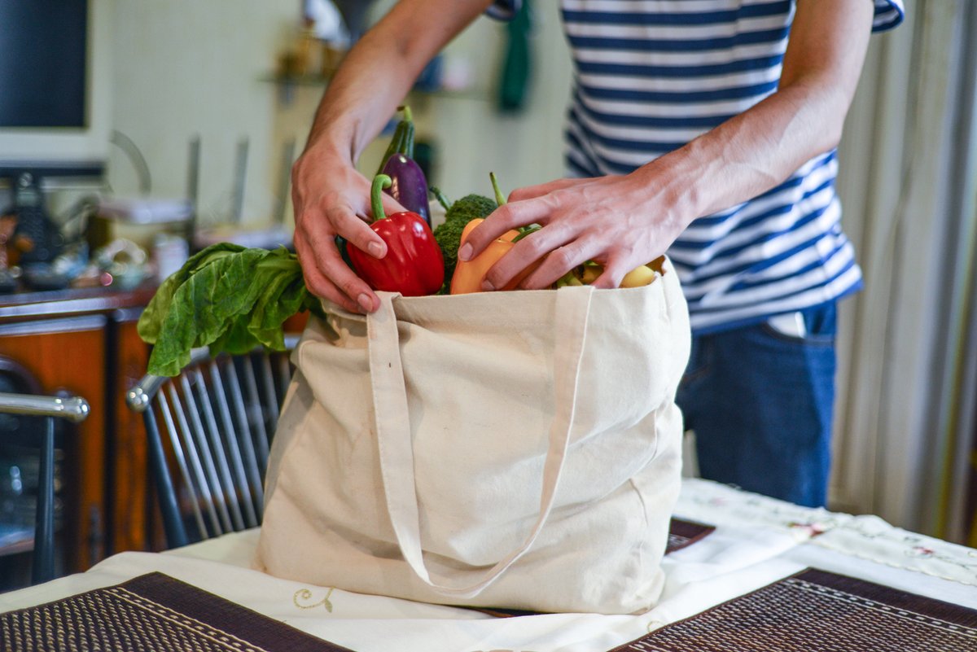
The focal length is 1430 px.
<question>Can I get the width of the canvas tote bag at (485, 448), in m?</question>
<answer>0.368 m</answer>
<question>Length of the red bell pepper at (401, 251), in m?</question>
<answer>0.115 m</answer>
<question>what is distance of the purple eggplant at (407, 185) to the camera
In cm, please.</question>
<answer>143.1 cm</answer>
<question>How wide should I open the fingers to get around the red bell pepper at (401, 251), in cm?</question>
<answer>7.7 cm</answer>
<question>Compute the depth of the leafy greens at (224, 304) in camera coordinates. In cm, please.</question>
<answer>138.1 cm</answer>
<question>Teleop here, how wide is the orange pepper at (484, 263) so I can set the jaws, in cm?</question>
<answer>7.5 cm</answer>
